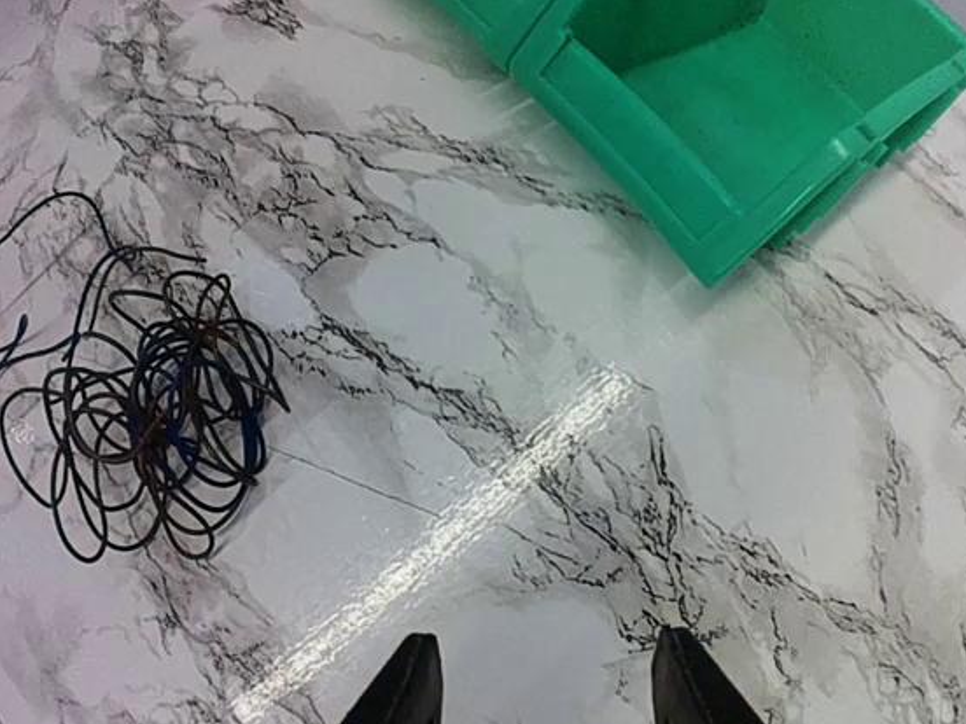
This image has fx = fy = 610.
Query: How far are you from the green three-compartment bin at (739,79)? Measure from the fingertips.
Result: That's about 27.8 cm.
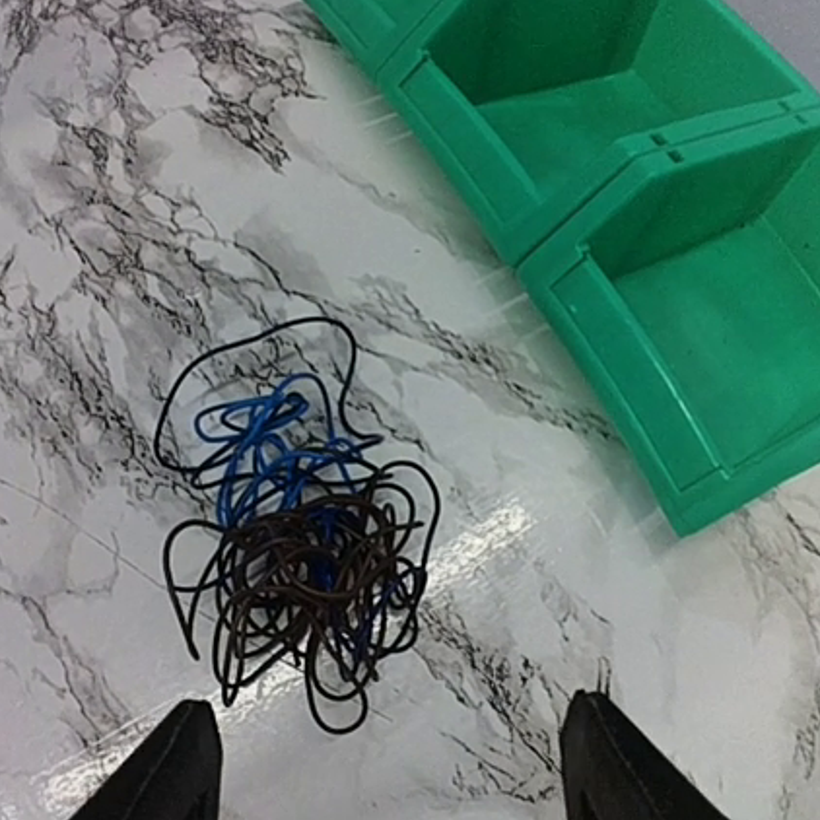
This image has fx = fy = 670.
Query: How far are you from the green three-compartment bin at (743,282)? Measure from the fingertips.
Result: That's about 28.8 cm.
